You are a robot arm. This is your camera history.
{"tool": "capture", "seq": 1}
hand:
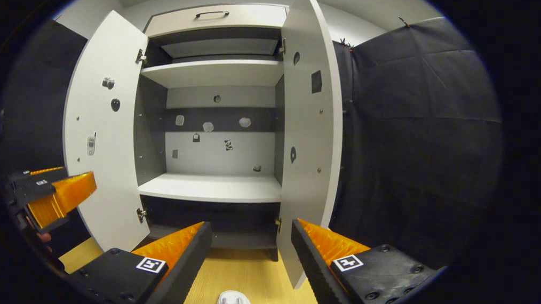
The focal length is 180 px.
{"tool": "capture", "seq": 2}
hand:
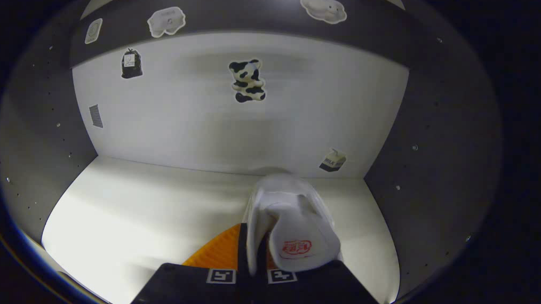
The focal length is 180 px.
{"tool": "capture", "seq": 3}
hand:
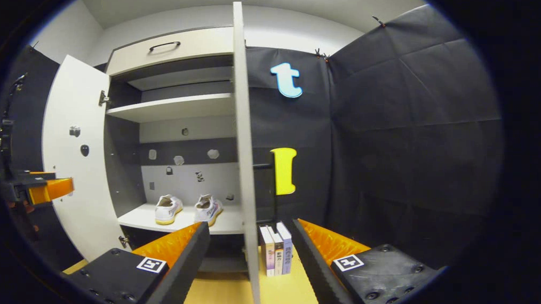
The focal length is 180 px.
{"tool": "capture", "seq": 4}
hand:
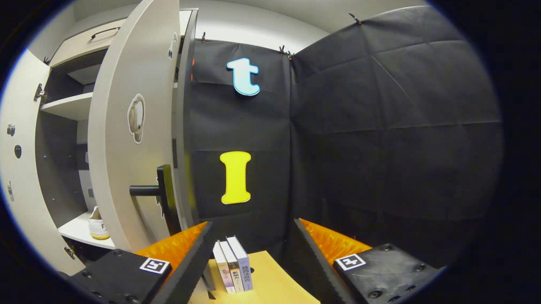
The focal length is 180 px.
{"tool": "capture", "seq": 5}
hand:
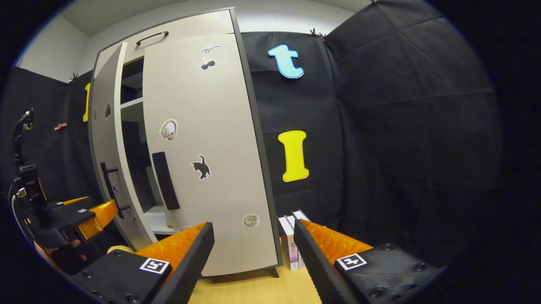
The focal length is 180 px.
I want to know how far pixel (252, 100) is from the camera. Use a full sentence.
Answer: Looking through the camera, pixel (252, 100) is about 39 cm away.
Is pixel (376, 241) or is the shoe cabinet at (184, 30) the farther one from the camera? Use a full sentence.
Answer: Checking pixel (376, 241) against the shoe cabinet at (184, 30), the farther from the camera turns out to be pixel (376, 241).
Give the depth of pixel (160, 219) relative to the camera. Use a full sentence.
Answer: The scene depth at pixel (160, 219) is 46 cm.
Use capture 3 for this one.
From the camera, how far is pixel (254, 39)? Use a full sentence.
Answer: The distance between the lens and pixel (254, 39) is 99 cm.
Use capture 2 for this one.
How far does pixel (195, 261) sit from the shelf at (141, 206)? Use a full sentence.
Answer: The direct distance between the shelf at (141, 206) and pixel (195, 261) works out to 14 cm.
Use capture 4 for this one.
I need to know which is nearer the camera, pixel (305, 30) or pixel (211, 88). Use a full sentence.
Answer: Checking pixel (305, 30) against pixel (211, 88), the one with less depth is pixel (211, 88).
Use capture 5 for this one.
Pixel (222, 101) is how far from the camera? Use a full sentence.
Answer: Seen from the camera, pixel (222, 101) lies at a depth of 37 cm.
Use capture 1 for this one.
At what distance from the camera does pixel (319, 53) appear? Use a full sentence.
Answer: Pixel (319, 53) sits 22 cm from the camera.
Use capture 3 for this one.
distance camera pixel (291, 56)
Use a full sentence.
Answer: From the look of it, pixel (291, 56) is 102 cm from the camera.
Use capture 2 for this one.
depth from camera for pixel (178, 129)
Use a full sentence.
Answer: Looking through the camera, pixel (178, 129) is about 18 cm away.
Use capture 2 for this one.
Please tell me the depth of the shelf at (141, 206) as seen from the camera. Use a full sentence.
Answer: The range from the camera to the shelf at (141, 206) is 16 cm.
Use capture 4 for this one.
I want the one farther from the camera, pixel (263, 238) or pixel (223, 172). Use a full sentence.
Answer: Between pixel (263, 238) and pixel (223, 172), the object deeper in the scene is pixel (263, 238).
